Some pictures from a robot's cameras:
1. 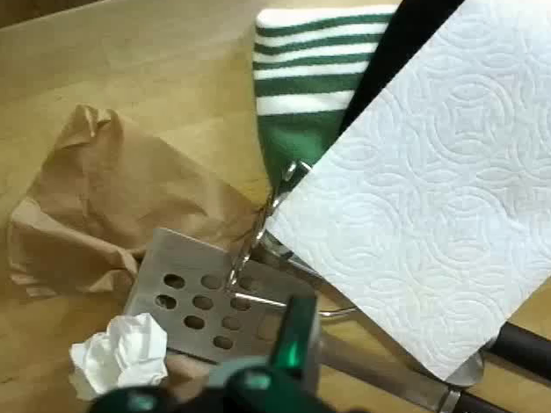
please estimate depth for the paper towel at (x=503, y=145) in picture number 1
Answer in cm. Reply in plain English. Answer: The photo places the paper towel at (x=503, y=145) in picture number 1 at a depth of 41.6cm.
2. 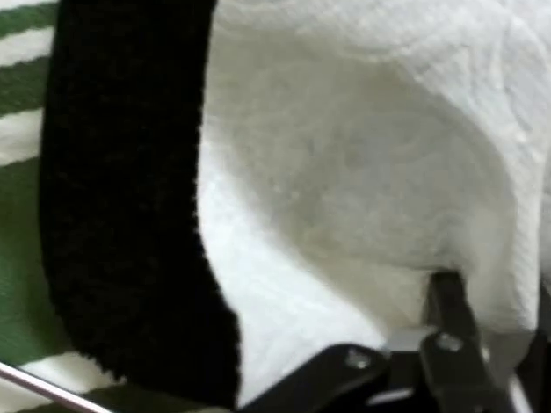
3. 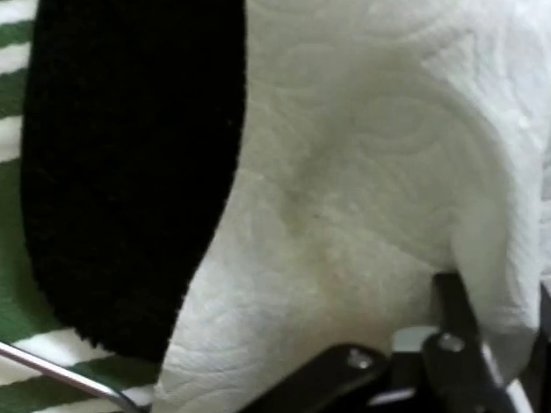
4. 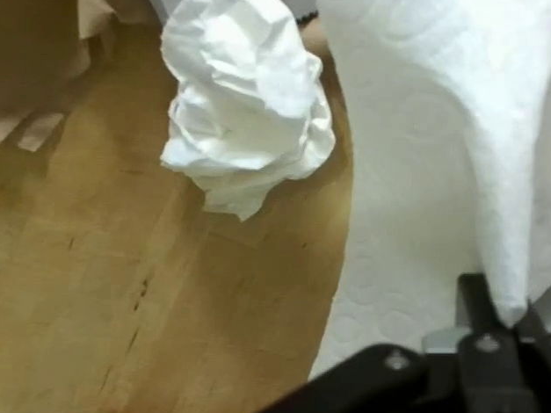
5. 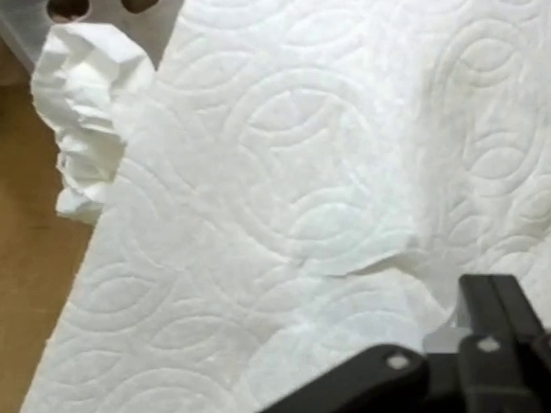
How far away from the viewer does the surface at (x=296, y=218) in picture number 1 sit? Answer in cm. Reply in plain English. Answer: The camera sees the surface at (x=296, y=218) in picture number 1 at a depth of 43.0cm.
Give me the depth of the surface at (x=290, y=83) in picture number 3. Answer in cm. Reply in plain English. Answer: Along the camera's viewing axis, the surface at (x=290, y=83) in picture number 3 is 15.9cm out.
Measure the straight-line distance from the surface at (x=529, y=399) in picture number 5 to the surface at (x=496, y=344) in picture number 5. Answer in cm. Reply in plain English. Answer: Measured in 3D, the distance from the surface at (x=529, y=399) in picture number 5 to the surface at (x=496, y=344) in picture number 5 is 2.6cm.
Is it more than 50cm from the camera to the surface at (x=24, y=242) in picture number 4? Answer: no
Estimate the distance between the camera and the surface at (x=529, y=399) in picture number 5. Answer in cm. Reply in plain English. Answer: By my estimate, the surface at (x=529, y=399) in picture number 5 is 9.5cm from the camera.
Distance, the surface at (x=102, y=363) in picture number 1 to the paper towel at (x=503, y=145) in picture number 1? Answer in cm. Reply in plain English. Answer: Taking depth into account, the surface at (x=102, y=363) in picture number 1 and the paper towel at (x=503, y=145) in picture number 1 are 31.7cm apart.
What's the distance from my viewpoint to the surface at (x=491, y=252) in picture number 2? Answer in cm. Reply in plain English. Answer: The range from the camera to the surface at (x=491, y=252) in picture number 2 is 13.5cm.
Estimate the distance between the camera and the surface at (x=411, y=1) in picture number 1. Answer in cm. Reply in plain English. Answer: Relative to the camera, the surface at (x=411, y=1) in picture number 1 sits at a depth of 41.9cm.
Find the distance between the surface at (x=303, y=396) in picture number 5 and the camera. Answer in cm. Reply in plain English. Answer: From the lens, the surface at (x=303, y=396) in picture number 5 is about 10.8cm away.
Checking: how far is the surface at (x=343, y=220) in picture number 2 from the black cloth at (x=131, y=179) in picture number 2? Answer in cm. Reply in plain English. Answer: The Euclidean distance from the surface at (x=343, y=220) in picture number 2 to the black cloth at (x=131, y=179) in picture number 2 measures 6.0cm.
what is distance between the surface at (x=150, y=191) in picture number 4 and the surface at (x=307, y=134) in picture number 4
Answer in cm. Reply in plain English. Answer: The real-world distance between the surface at (x=150, y=191) in picture number 4 and the surface at (x=307, y=134) in picture number 4 is approximately 8.3cm.
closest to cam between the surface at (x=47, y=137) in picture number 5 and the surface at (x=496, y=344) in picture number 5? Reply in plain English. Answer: Of the surface at (x=47, y=137) in picture number 5 and the surface at (x=496, y=344) in picture number 5, nearest the camera position is the surface at (x=496, y=344) in picture number 5.
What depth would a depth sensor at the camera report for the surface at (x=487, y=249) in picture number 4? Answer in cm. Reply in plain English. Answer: Relative to the camera, the surface at (x=487, y=249) in picture number 4 sits at a depth of 14.5cm.
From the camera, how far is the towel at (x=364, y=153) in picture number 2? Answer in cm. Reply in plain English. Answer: The towel at (x=364, y=153) in picture number 2 appears at a camera distance of 14.1cm.
